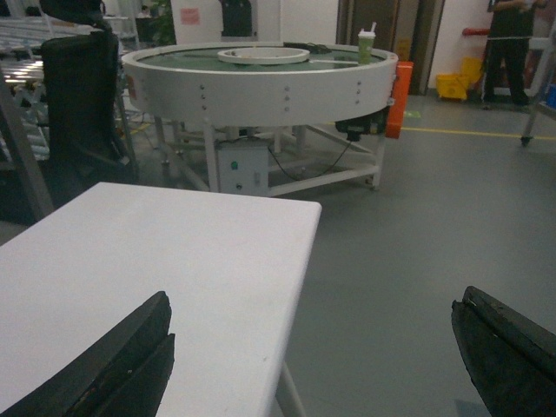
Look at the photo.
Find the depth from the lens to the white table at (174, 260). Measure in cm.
53.8 cm
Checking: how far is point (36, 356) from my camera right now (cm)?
38.5 cm
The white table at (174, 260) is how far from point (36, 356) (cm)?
20.4 cm
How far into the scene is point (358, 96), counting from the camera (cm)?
175.2 cm
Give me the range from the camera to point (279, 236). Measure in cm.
59.1 cm
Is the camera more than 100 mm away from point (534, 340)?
No
